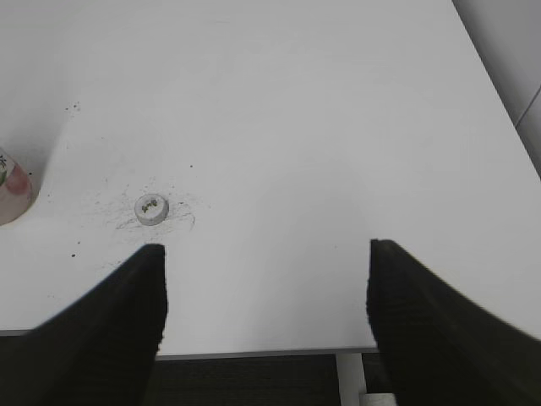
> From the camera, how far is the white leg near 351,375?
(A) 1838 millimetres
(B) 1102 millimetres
(B)
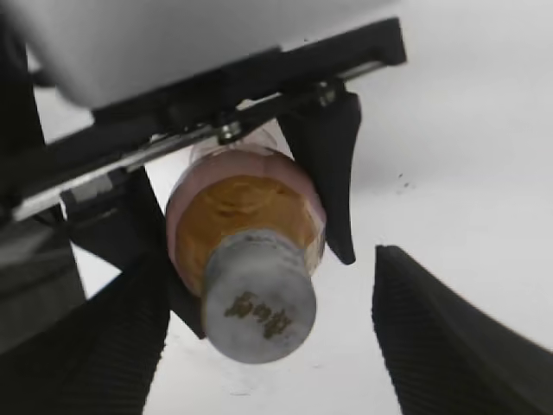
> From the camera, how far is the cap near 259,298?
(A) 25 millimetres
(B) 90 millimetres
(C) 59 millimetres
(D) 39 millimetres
(B)
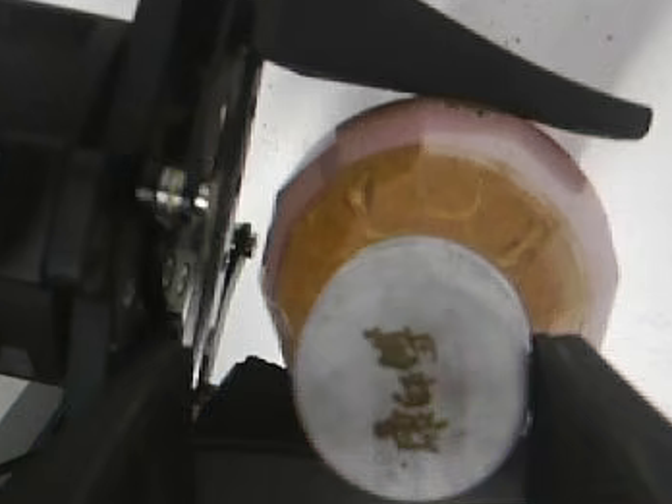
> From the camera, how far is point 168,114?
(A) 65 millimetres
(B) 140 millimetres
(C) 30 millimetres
(B)
